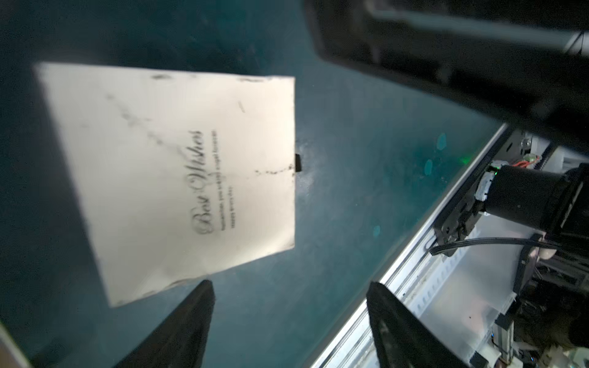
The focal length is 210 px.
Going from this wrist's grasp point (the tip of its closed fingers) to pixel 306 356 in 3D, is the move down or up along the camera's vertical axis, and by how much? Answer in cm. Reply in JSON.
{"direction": "down", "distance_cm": 10.1}

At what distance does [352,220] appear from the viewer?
0.17m

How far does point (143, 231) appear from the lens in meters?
0.08

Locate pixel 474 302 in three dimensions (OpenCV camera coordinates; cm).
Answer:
(35.4, 22.4, 40.1)

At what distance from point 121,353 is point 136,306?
2.7 centimetres

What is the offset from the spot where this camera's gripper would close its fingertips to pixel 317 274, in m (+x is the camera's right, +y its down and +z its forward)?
(0.020, 0.022, 0.073)

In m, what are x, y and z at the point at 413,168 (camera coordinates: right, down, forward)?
(0.119, -0.011, 0.202)

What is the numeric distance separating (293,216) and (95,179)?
7.7 centimetres

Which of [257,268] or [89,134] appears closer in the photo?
[89,134]

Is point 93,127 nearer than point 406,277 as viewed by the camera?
Yes

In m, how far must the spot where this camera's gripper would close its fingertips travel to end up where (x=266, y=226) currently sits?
0.03

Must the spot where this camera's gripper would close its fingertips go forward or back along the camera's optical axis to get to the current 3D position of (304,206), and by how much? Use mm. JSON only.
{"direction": "forward", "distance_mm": 50}

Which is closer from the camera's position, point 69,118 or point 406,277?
point 69,118

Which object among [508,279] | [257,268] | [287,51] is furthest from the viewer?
[508,279]

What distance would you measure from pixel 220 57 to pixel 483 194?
34.5 cm

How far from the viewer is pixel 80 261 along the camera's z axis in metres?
0.09

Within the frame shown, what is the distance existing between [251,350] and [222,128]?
0.515 ft

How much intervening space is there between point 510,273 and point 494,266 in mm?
130

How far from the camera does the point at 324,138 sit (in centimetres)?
13.9

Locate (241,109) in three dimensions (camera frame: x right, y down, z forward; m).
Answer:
(-0.021, -0.027, 0.083)

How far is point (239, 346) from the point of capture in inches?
5.85

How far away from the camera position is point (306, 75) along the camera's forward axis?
0.398 ft

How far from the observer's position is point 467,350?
1.537 feet

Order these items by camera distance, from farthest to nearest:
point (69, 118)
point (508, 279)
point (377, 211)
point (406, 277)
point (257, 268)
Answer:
point (508, 279) > point (406, 277) > point (377, 211) > point (257, 268) > point (69, 118)

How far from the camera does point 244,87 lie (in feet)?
0.27

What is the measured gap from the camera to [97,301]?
0.10 m

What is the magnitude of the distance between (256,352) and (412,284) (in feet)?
0.68
